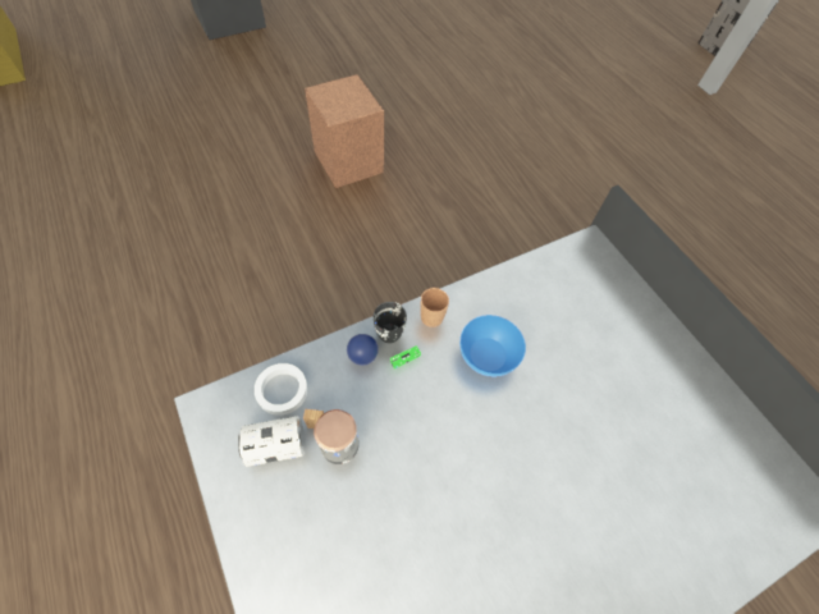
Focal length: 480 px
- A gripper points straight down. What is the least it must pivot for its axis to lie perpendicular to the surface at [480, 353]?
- 0°.
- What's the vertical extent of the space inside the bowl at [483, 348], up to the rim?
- 5.2 centimeters.
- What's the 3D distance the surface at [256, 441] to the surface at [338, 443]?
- 15.4 centimeters.
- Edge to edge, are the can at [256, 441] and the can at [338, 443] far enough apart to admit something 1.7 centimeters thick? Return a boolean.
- True
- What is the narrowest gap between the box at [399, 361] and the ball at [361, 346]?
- 2.8 centimeters.
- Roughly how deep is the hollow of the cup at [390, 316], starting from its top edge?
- 7.6 centimeters.
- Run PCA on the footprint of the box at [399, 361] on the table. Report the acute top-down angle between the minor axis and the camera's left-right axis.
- 56°.
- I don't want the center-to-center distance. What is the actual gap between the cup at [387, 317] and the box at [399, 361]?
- 3.0 centimeters.
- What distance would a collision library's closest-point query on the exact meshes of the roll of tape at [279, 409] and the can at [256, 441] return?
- 2.4 centimeters.
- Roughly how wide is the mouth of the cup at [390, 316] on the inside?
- 6.7 centimeters.
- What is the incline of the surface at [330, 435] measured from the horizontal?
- 0°.
